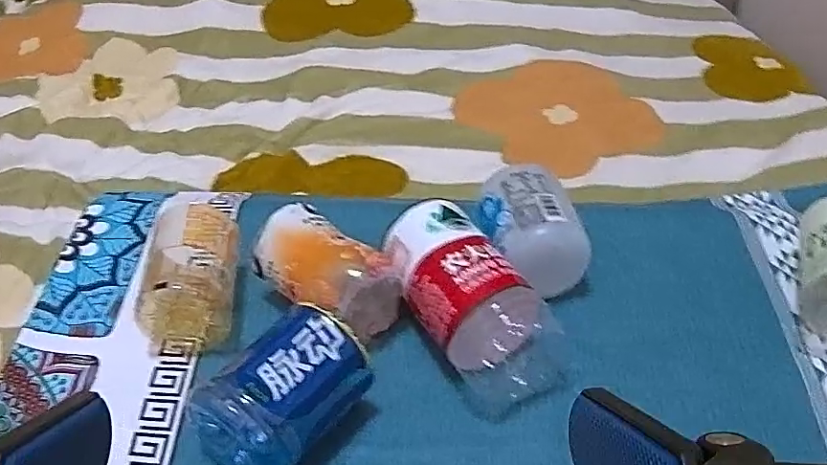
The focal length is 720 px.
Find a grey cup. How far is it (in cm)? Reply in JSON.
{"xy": [532, 228], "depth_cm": 42.2}
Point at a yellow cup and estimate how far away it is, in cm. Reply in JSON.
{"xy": [189, 280], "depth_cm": 40.5}
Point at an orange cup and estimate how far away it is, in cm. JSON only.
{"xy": [326, 261], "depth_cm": 41.2}
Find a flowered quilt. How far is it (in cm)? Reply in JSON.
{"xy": [355, 70], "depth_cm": 103.9}
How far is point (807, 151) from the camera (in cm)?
79.4
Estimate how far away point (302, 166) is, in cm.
89.1
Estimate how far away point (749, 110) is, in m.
0.906
